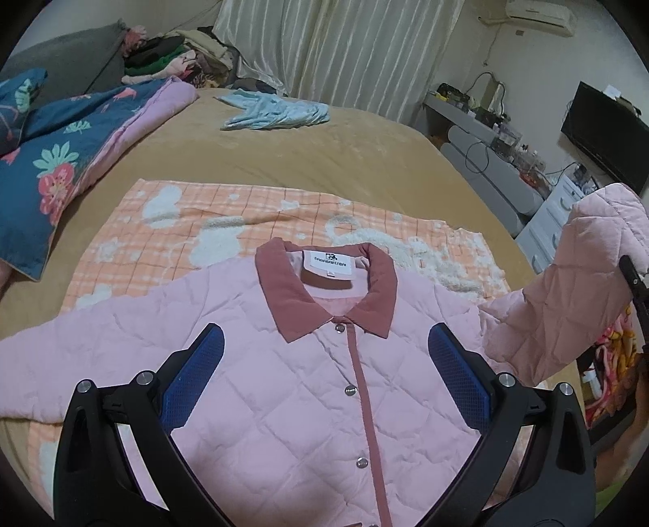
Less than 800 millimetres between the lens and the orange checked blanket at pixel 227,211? yes
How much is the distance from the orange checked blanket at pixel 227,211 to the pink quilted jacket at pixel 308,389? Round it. 37 centimetres
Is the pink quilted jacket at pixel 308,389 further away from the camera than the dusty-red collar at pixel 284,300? no
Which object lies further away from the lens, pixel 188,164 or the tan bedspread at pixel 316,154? the tan bedspread at pixel 316,154
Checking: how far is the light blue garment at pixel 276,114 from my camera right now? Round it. 85 centimetres
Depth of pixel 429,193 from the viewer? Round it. 76 centimetres
